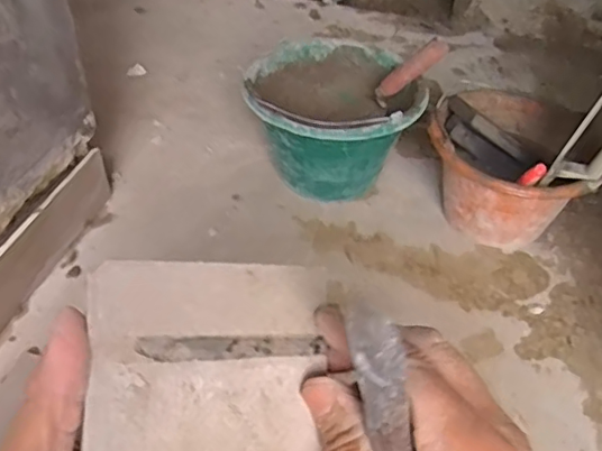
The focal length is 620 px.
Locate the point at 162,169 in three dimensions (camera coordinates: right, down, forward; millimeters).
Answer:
(-237, -95, 1070)

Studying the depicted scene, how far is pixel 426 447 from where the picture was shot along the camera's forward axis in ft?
0.705

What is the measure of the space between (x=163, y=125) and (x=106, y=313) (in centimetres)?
98.3

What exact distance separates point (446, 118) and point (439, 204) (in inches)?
6.43

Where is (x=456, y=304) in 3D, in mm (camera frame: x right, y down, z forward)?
(217, 110, 872)

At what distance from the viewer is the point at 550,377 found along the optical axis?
791 mm

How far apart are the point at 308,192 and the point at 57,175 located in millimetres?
375

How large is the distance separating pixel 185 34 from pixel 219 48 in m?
0.107

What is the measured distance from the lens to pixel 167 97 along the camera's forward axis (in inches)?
48.38

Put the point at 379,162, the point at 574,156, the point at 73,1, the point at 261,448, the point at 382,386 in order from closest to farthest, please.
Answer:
the point at 382,386 < the point at 261,448 < the point at 574,156 < the point at 379,162 < the point at 73,1

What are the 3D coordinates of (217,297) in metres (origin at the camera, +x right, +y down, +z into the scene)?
(-0.032, 0.028, 0.242)

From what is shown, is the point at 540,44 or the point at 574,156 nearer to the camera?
the point at 574,156

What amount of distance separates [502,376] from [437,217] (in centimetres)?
30.4

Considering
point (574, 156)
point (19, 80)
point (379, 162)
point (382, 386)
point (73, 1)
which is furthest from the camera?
point (73, 1)

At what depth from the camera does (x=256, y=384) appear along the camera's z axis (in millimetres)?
245

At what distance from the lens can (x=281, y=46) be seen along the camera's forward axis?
1.026 m

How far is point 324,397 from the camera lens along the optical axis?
245 millimetres

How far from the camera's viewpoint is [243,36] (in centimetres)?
139.3

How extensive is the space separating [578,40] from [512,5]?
16.8 cm

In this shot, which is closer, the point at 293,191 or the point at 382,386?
the point at 382,386

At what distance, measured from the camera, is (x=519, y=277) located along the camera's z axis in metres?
0.907

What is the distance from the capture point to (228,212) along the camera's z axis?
0.998 meters

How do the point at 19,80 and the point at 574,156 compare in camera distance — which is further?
the point at 574,156
